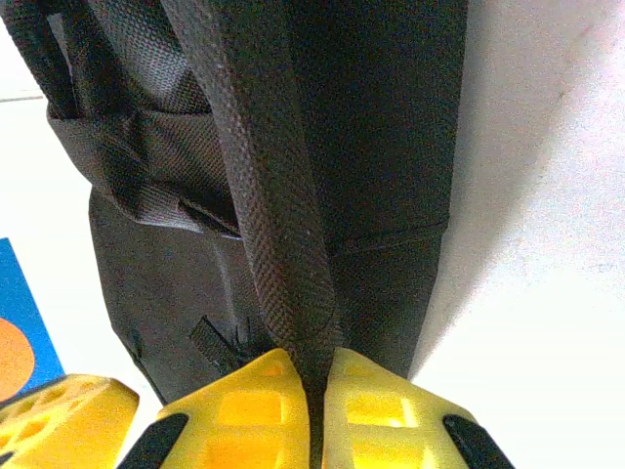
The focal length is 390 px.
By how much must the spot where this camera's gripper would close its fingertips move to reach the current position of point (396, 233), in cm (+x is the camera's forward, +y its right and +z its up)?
(1.8, 2.4, 3.4)

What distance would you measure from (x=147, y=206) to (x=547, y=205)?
0.156 m

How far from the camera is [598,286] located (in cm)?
9.0

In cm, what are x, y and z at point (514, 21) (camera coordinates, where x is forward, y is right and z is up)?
(8.6, 4.6, 4.8)

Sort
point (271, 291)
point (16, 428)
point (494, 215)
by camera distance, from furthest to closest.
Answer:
point (16, 428)
point (494, 215)
point (271, 291)

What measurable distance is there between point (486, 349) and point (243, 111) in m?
0.103

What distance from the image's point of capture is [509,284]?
10.7 cm

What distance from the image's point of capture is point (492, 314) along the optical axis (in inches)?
4.50

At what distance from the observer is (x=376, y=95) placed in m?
0.096

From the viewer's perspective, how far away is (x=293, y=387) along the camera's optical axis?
72 millimetres

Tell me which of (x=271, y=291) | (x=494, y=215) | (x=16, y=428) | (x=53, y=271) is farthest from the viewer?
(x=53, y=271)

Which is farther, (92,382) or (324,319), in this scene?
(92,382)

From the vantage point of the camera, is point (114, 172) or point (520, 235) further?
point (114, 172)

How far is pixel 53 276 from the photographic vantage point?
0.705 m

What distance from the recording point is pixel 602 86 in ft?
0.254

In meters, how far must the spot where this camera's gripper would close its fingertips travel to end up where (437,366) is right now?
0.065

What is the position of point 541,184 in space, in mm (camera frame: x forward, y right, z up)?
(92, 56, 12)

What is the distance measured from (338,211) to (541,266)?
0.055m

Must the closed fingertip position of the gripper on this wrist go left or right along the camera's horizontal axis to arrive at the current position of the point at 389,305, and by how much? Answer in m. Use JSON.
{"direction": "right", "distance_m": 0.024}

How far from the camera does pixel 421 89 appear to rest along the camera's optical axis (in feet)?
0.312

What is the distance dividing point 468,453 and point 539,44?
0.273 feet

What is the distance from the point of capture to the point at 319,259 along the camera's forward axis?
0.266ft

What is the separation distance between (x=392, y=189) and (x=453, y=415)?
0.061 metres

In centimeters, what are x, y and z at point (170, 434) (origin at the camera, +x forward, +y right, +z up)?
(5.8, -2.1, -3.1)

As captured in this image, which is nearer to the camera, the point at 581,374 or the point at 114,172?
the point at 581,374

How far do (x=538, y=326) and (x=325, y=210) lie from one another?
6.6 cm

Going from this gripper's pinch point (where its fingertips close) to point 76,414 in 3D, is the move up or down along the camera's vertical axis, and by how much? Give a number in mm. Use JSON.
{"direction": "down", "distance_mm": 32}
